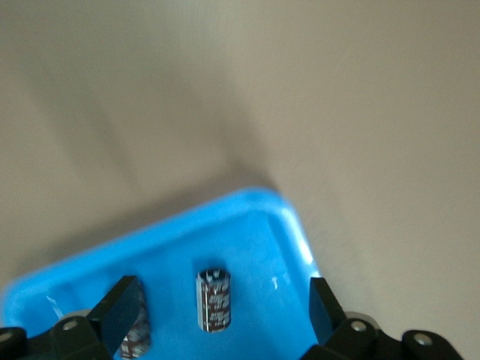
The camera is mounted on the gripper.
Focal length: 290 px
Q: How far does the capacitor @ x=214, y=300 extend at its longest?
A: 5.5cm
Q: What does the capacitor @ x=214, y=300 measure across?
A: 2.9cm
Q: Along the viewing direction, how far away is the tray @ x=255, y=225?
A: 26.1cm
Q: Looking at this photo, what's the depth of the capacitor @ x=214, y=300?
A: 24.7cm
